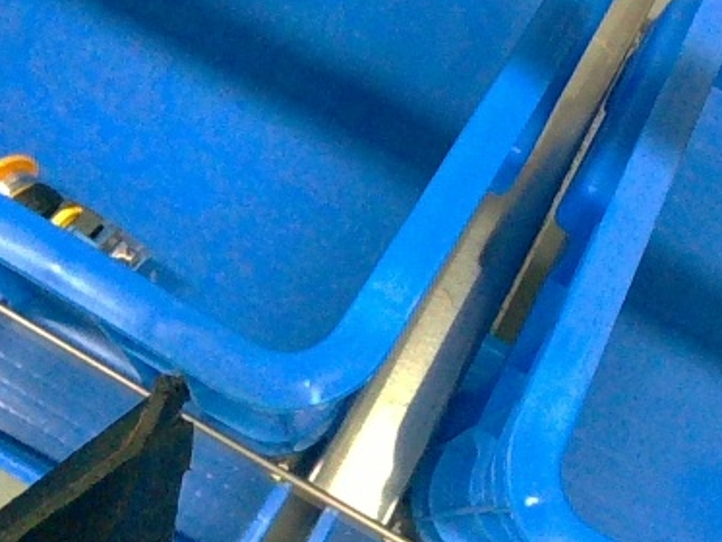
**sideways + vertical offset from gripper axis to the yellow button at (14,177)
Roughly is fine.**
0.20 meters to the left, 0.07 meters down

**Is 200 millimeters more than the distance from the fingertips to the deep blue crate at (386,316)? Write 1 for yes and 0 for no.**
1

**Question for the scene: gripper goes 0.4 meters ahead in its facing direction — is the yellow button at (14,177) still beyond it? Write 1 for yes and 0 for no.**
0

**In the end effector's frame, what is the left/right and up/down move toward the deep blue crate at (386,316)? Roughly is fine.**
0.02 meters to the left, 0.04 meters down

